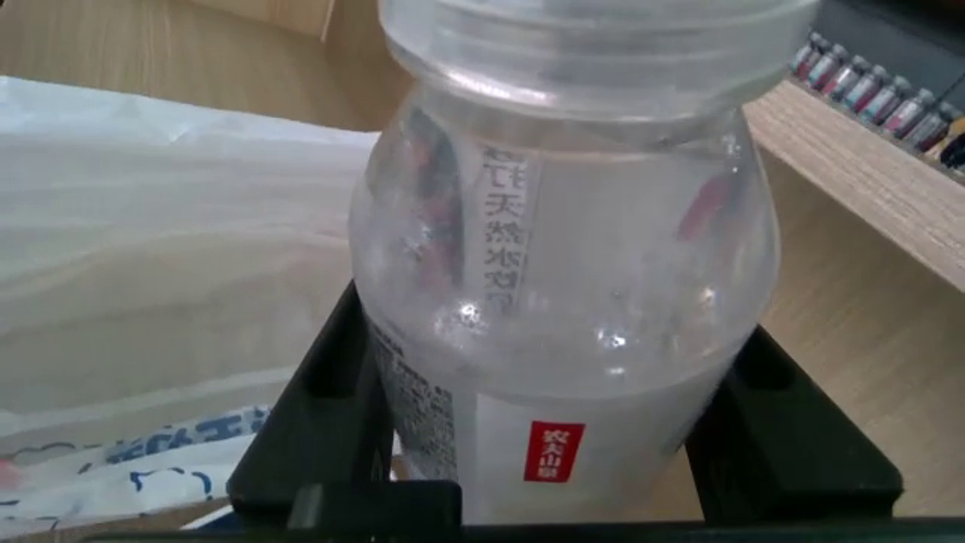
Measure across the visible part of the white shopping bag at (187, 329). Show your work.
Actual size ≈ 17.3 cm
Endpoints: (187, 106), (187, 501)
Size in the image = 501 - 106 = 395 px
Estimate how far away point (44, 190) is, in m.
0.23
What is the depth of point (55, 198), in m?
0.23
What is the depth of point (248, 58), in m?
0.63
